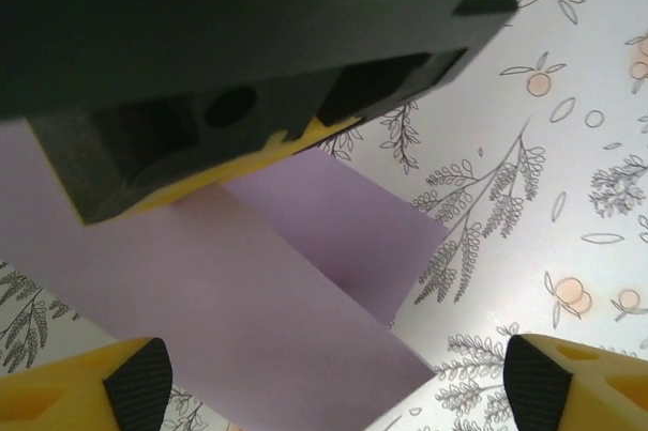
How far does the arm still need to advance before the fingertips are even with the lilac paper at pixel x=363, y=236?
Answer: around 5.9 centimeters
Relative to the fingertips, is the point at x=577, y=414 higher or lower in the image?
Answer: lower
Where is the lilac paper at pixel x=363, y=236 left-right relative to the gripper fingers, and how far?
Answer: right by 1.1 centimeters
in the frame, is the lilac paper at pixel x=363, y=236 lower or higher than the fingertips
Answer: higher
